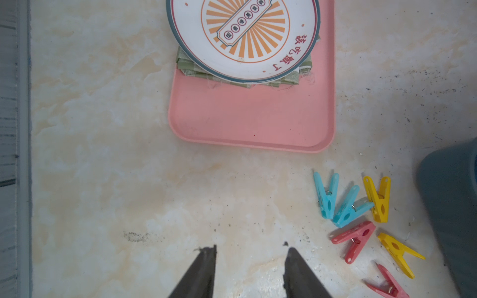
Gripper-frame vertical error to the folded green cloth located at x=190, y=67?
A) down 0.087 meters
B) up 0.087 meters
B
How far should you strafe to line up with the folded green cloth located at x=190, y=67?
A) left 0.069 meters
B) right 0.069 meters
A
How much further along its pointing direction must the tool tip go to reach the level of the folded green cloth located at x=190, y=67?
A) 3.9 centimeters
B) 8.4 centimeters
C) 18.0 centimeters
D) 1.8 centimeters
C
